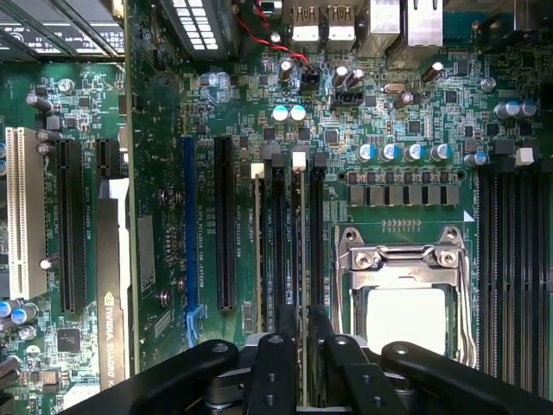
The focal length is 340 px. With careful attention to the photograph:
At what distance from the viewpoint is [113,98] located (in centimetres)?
18.2

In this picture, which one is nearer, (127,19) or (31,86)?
(127,19)

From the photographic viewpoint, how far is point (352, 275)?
0.593 ft

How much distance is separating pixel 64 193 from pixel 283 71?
0.426 feet

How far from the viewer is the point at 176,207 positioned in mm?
157

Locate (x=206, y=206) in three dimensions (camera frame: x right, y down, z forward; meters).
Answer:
(-0.037, -0.003, 0.184)

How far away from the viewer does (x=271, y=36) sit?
0.172m

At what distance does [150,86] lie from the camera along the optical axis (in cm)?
12.8

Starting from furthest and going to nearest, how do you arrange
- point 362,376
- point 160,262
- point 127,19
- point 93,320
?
point 93,320
point 160,262
point 127,19
point 362,376

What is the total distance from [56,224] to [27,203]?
0.019 meters

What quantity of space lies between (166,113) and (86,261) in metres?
0.096

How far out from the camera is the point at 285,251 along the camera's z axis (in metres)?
0.183

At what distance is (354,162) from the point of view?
185 mm

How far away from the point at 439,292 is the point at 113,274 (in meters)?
0.159

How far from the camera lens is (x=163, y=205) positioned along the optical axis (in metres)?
0.138

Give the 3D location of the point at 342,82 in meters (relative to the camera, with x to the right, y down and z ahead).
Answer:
(0.036, -0.069, 0.181)

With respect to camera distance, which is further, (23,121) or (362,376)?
(23,121)

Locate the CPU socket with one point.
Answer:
(407, 290)
